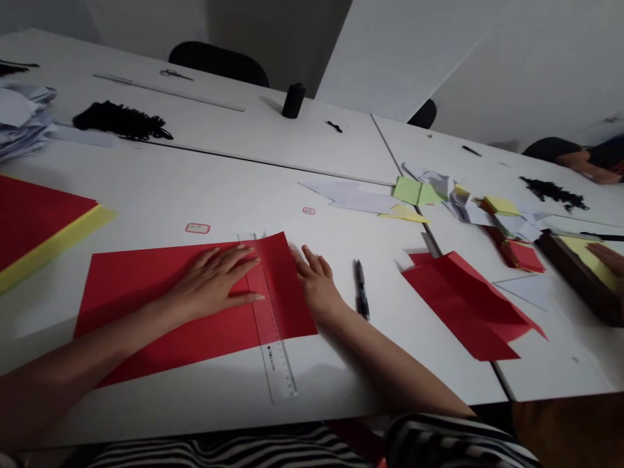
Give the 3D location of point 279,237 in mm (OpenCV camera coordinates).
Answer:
(-59, 8, 356)

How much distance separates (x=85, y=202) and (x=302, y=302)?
0.409 meters

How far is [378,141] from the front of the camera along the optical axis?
77.1 cm

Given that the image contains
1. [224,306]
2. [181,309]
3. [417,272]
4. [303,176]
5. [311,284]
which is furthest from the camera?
[303,176]

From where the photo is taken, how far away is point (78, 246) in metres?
0.261

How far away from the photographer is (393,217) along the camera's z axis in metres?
0.546

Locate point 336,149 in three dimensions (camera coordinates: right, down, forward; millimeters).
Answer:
(71, -342, 640)

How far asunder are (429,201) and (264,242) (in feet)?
1.735

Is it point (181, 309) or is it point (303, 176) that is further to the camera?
point (303, 176)

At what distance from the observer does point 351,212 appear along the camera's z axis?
1.666 feet

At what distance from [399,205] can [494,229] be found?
0.322 metres

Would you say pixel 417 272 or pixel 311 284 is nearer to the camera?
pixel 311 284

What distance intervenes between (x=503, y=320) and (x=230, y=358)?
456 millimetres

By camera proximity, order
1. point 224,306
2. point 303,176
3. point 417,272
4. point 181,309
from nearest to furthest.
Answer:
point 181,309 < point 224,306 < point 417,272 < point 303,176

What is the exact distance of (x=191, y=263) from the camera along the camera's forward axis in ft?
0.970

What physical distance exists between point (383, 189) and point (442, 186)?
218 millimetres

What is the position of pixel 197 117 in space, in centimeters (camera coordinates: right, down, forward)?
(-30.2, -40.7, 50.7)

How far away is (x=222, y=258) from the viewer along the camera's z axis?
0.993ft

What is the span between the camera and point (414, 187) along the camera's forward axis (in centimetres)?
65.4

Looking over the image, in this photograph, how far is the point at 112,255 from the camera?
277mm

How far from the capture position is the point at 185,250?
316 mm

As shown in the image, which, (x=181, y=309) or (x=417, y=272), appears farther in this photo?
(x=417, y=272)

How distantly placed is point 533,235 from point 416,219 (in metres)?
0.346
